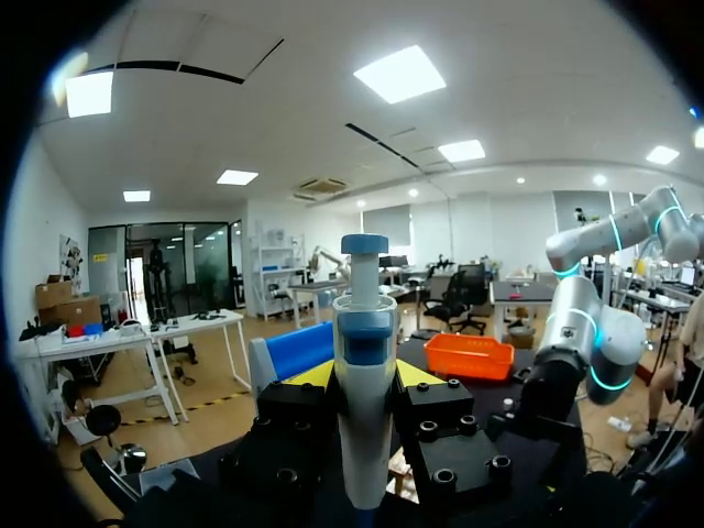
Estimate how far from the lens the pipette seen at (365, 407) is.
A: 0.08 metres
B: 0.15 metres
A
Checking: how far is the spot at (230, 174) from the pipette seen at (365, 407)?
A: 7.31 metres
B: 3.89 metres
B
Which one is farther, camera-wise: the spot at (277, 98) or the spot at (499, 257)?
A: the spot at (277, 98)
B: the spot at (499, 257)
B
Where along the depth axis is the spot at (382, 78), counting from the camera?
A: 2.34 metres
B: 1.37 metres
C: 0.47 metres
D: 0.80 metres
B
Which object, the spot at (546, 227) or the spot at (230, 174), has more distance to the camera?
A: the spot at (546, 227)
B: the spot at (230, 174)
A
